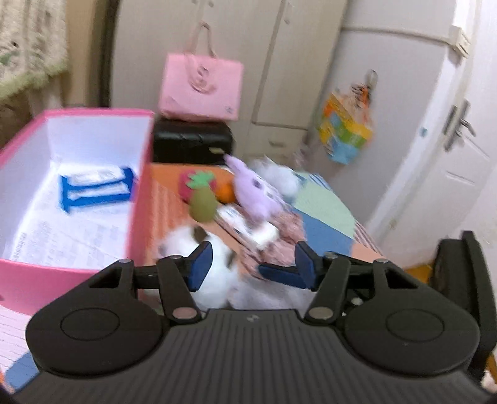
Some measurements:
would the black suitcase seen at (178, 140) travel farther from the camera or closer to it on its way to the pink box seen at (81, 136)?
closer
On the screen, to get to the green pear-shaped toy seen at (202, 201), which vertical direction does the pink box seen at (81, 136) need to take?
down
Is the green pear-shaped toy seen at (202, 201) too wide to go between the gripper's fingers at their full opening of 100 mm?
no
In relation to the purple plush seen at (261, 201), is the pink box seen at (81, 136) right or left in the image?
left
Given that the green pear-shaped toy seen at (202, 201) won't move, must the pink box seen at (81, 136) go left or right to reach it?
right
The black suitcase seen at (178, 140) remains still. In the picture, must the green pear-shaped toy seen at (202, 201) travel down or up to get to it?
up
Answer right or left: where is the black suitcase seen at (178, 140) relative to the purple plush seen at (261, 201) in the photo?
left
